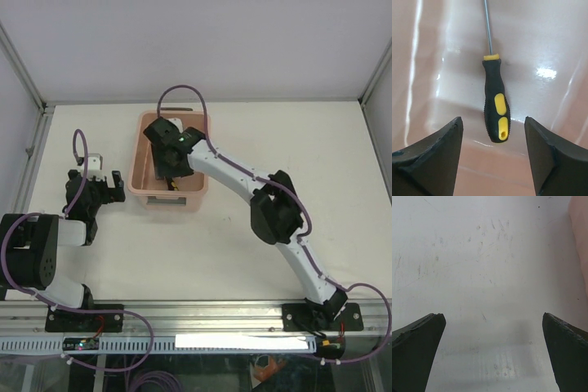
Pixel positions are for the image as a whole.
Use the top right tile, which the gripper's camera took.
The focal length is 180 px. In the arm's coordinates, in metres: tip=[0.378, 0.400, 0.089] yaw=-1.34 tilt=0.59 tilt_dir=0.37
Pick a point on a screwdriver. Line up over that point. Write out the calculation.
Screwdriver: at (496, 102)
Spot straight below the gripper: (499, 102)
Offset right in the picture ≈ -0.003 m
Offset up in the picture ≈ 0.001 m
Picture right, in the arm's axes = (cos(yaw), sin(yaw)) = (cos(-1.34), sin(-1.34)) = (0.229, -0.973)
Picture up, in the arm's axes = (-sin(yaw), cos(yaw)) = (0.973, 0.229)
Move = offset right * picture right + offset up * picture up = -0.003 * (0.229, -0.973) + 0.001 * (0.973, 0.229) = (0.000, 0.003) m
Goal = tip + move = (0.378, 0.400) + (0.000, 0.003) = (0.378, 0.403) m
Length of the move = sqrt(0.000^2 + 0.003^2) = 0.003 m
Lined up before moving (within 0.02 m)? 0.003 < 0.02, so yes
